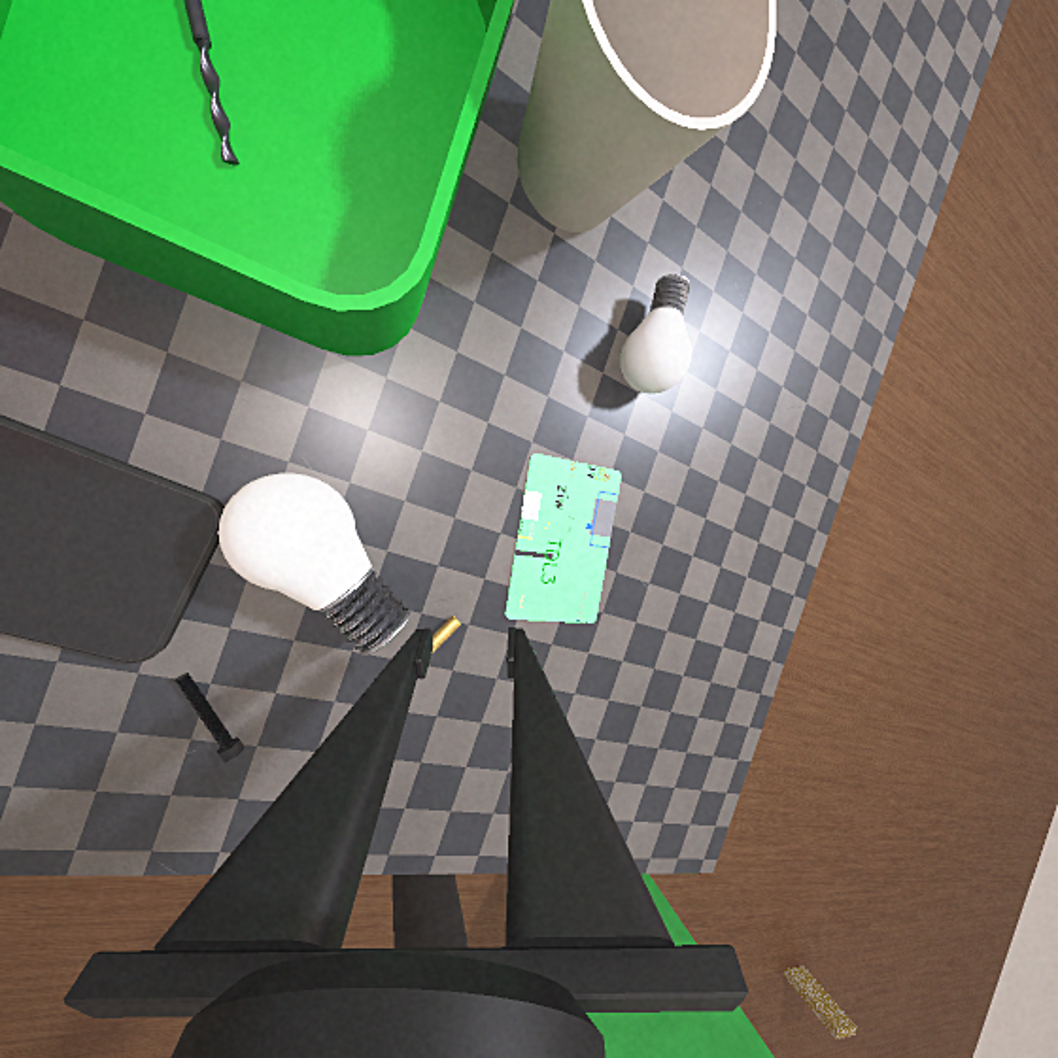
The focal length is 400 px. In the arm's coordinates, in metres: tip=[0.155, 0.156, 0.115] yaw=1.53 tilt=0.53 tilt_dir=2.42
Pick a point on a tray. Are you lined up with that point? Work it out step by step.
Tray: at (297, 136)
Going straight down, the gripper lands at: (443, 589)
Offset right in the picture ≈ -0.049 m
Offset up in the picture ≈ 0.183 m
Picture right, in the arm's axes = (cos(yaw), sin(yaw)) = (cos(1.53), sin(1.53)) = (0.041, 0.999)
Picture up, in the arm's axes = (-sin(yaw), cos(yaw)) = (-0.999, 0.041)
Move = offset right · picture right + offset up · picture up = -0.049 · (0.041, 0.999) + 0.183 · (-0.999, 0.041) = (-0.185, -0.041) m
Goal = tip + move = (0.155, 0.156) + (-0.185, -0.041) = (-0.030, 0.115) m
Length of the move = √((-0.185)² + (-0.041)²) = 0.189 m
Lined up (within 0.02 m)? 0.189 ≥ 0.02, so no
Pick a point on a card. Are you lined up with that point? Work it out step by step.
Card: at (562, 541)
Going straight down, the gripper lands at: (443, 589)
Offset right in the picture ≈ 0.062 m
Offset up in the picture ≈ 0.021 m
Picture right, in the arm's axes = (cos(yaw), sin(yaw)) = (cos(1.53), sin(1.53)) = (0.041, 0.999)
Picture up, in the arm's axes = (-sin(yaw), cos(yaw)) = (-0.999, 0.041)
Move = offset right · picture right + offset up · picture up = 0.062 · (0.041, 0.999) + 0.021 · (-0.999, 0.041) = (-0.018, 0.063) m
Goal = tip + move = (0.155, 0.156) + (-0.018, 0.063) = (0.137, 0.219) m
Length of the move = √((-0.018)² + 0.063²) = 0.066 m
Lined up (within 0.02 m)? 0.066 ≥ 0.02, so no
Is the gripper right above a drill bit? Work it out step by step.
Drill bit: at (210, 76)
Going straight down, the gripper lands at: (443, 589)
Offset right in the picture ≈ -0.074 m
Offset up in the picture ≈ 0.193 m
Picture right, in the arm's axes = (cos(yaw), sin(yaw)) = (cos(1.53), sin(1.53)) = (0.041, 0.999)
Picture up, in the arm's axes = (-sin(yaw), cos(yaw)) = (-0.999, 0.041)
Move = offset right · picture right + offset up · picture up = -0.074 · (0.041, 0.999) + 0.193 · (-0.999, 0.041) = (-0.196, -0.066) m
Goal = tip + move = (0.155, 0.156) + (-0.196, -0.066) = (-0.041, 0.090) m
Length of the move = √((-0.196)² + (-0.066)²) = 0.207 m
Lined up (within 0.02 m)? 0.207 ≥ 0.02, so no
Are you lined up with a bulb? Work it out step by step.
Bulb: at (310, 556)
Going straight down, the gripper lands at: (443, 589)
Offset right in the picture ≈ -0.050 m
Offset up in the picture ≈ 0.028 m
Picture right, in the arm's axes = (cos(yaw), sin(yaw)) = (cos(1.53), sin(1.53)) = (0.041, 0.999)
Picture up, in the arm's axes = (-sin(yaw), cos(yaw)) = (-0.999, 0.041)
Move = offset right · picture right + offset up · picture up = -0.050 · (0.041, 0.999) + 0.028 · (-0.999, 0.041) = (-0.030, -0.049) m
Goal = tip + move = (0.155, 0.156) + (-0.030, -0.049) = (0.125, 0.107) m
Length of the move = √((-0.030)² + (-0.049)²) = 0.057 m
Lined up (within 0.02 m)? 0.057 ≥ 0.02, so no
